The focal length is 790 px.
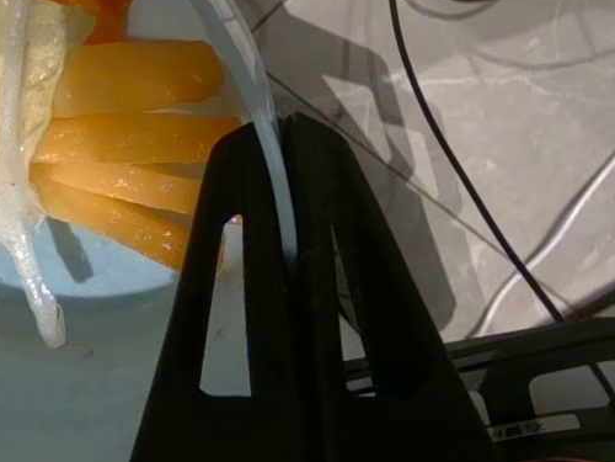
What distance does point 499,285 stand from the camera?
93.8cm

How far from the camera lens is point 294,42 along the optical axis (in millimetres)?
691

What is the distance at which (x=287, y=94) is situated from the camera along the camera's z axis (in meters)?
0.73

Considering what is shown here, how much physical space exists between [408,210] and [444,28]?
0.699 feet

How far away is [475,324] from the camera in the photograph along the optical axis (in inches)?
38.10

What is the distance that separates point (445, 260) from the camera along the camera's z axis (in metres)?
0.91

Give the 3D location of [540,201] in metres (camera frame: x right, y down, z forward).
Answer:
(0.238, -0.032, 0.854)

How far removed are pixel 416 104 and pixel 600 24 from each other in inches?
6.70

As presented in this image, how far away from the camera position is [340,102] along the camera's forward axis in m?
0.74

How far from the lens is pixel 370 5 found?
2.211ft

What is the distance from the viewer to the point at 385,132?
2.524ft

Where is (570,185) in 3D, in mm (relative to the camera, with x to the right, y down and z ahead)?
(264, -48, 842)
